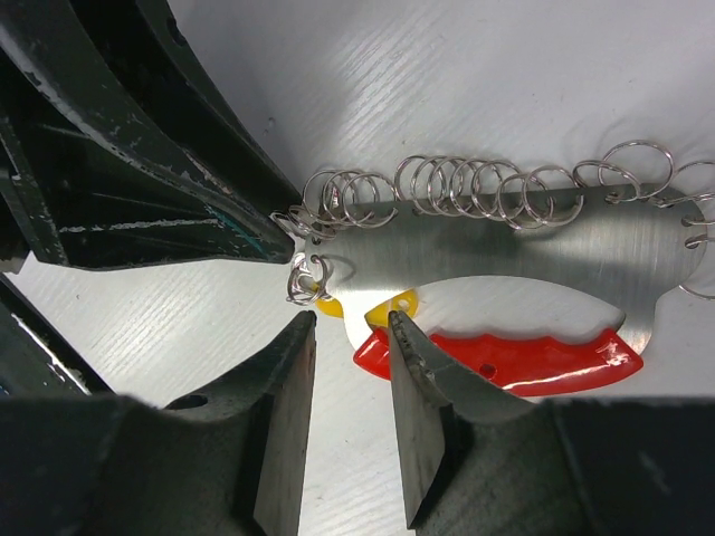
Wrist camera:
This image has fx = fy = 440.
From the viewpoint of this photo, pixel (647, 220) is 16 cm away.
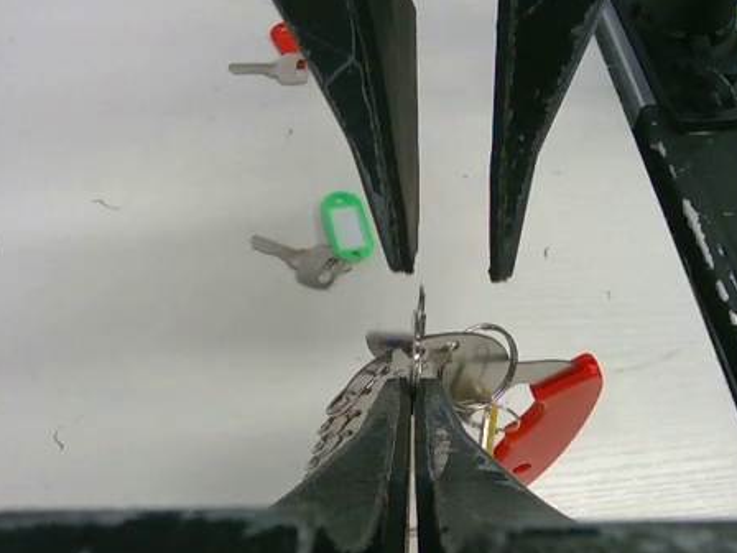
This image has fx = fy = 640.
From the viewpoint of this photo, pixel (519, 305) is 32 cm away.
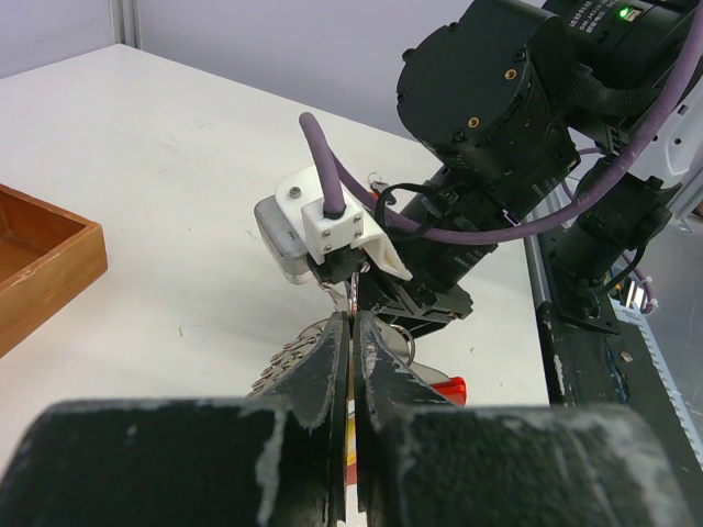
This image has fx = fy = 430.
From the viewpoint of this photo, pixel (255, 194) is 49 cm away.
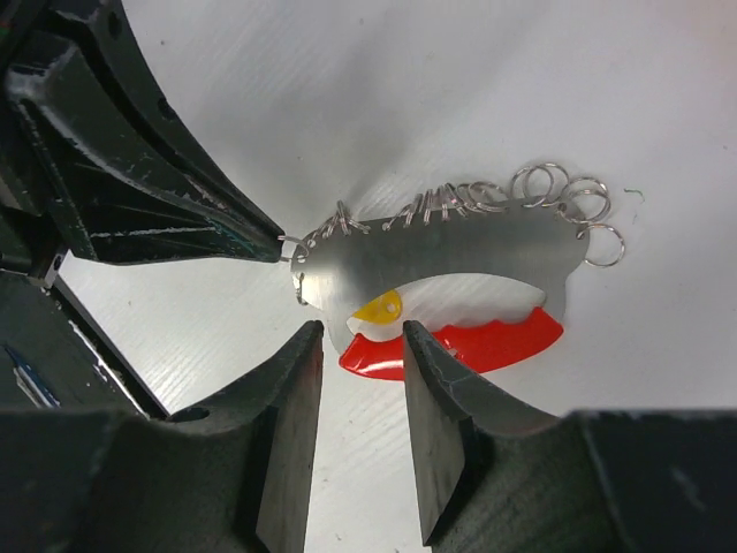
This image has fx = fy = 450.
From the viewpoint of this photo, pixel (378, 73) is 24 cm away.
